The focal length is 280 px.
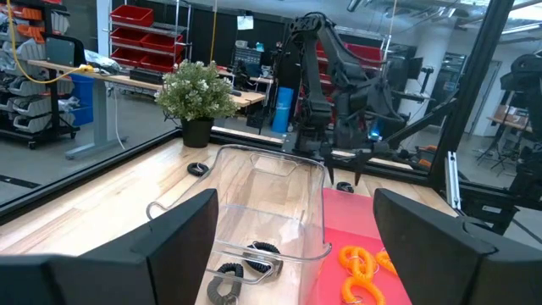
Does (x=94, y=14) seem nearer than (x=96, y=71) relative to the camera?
No

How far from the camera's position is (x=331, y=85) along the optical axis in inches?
25.15

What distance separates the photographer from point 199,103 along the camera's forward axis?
66.6 cm

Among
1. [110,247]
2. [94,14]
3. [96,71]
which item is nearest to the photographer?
[110,247]

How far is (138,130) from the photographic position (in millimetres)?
3254

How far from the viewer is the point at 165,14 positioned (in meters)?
4.074

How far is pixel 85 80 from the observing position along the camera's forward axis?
3153 mm

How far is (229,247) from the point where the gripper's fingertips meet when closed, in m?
0.140

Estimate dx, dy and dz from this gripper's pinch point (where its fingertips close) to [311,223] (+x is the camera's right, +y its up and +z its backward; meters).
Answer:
(0.045, -0.079, -0.287)

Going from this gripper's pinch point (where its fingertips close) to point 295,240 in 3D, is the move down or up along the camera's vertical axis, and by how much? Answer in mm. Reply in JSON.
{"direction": "down", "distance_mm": 113}

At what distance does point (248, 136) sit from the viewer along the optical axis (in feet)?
2.843

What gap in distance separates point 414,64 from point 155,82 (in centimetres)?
333.1

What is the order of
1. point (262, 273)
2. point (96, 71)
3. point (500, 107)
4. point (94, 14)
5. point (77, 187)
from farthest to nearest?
point (94, 14), point (500, 107), point (96, 71), point (77, 187), point (262, 273)

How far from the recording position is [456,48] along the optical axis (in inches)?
158.87

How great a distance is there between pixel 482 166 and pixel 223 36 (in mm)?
4037

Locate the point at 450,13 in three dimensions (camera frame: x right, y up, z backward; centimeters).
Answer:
(263.9, 210.1, -402.9)

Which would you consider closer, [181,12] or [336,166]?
[336,166]

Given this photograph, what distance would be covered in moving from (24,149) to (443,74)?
524.5 centimetres

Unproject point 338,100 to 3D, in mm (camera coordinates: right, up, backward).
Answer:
(142, 120, -599)

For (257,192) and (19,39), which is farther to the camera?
(19,39)

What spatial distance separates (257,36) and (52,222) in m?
4.296

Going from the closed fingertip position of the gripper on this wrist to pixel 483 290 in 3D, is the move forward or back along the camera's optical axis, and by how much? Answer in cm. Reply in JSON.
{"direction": "back", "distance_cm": 5.1}

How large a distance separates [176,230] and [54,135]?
11.927 feet

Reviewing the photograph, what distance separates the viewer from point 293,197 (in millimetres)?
564

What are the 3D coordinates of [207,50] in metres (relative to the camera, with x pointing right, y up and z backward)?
(-1.032, 1.635, -4.257)

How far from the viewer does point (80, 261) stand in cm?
4.0

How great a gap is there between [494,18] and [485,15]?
23mm
